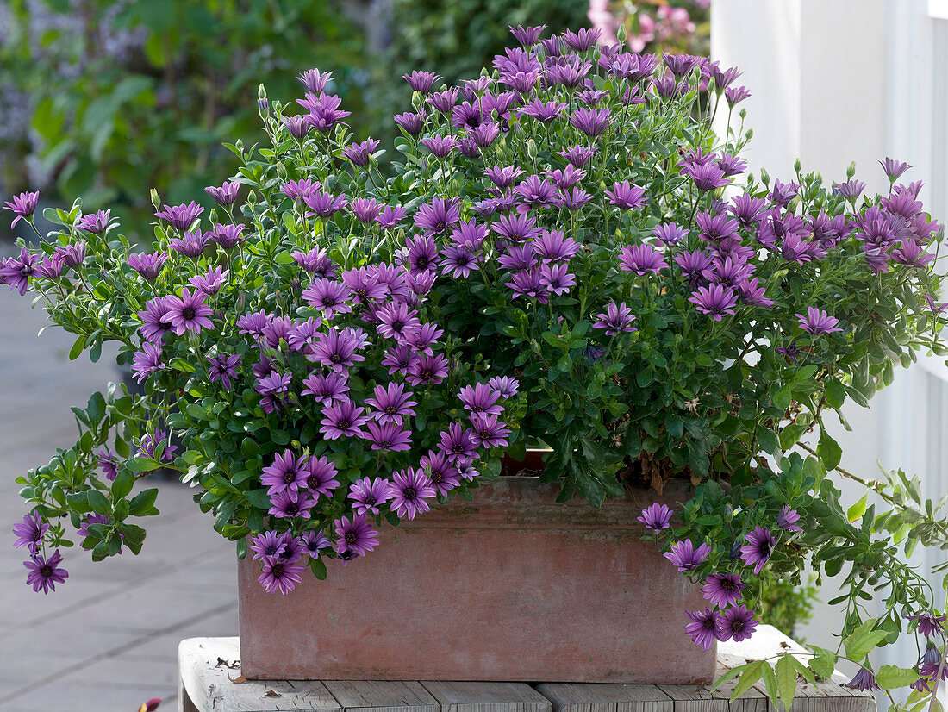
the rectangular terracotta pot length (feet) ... 1.5
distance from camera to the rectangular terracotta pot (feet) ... 5.7
